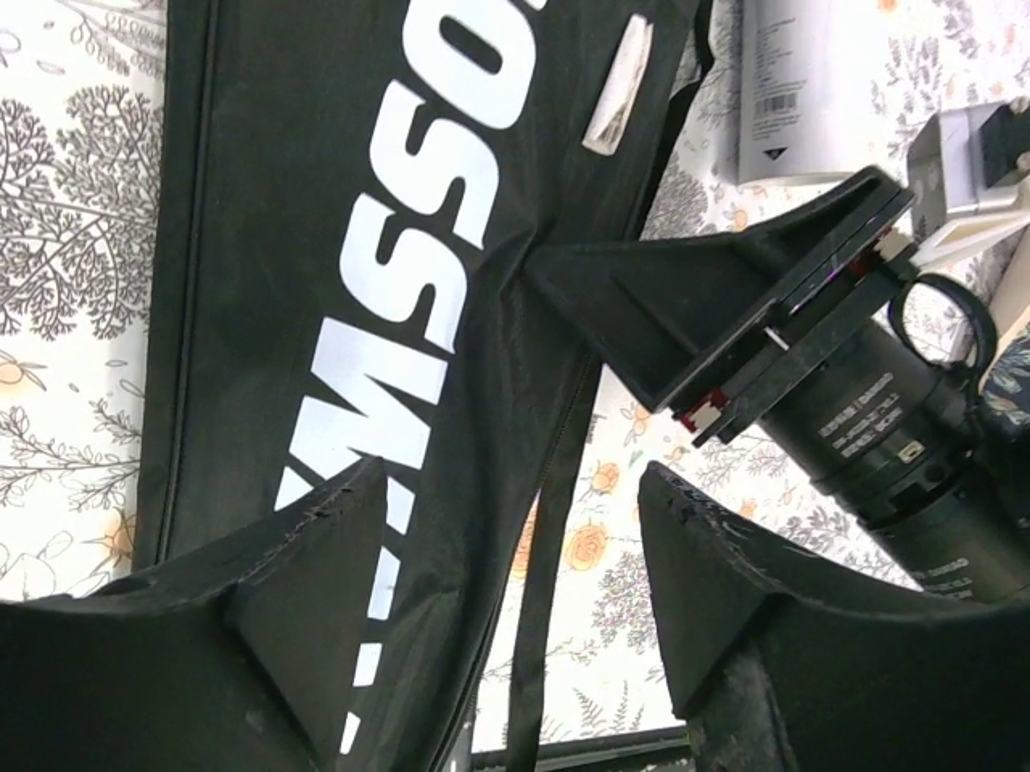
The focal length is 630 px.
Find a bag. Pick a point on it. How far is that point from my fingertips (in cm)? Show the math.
Where the fingertips would meet: at (509, 473), depth ≈ 14.9 cm
Bag: at (374, 156), depth ≈ 22.5 cm
Forward = object depth - fingertip depth = 22.5 - 14.9 = 7.6 cm
Right of the fingertips ≈ -5.0 cm
Down from the fingertips ≈ -10.4 cm
Total distance = √(forward² + right² + down²) = √(7.6² + (-5.0)² + (-10.4)²) = 13.8 cm
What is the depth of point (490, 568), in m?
0.283
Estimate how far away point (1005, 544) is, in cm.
19.5
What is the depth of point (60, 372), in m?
0.199
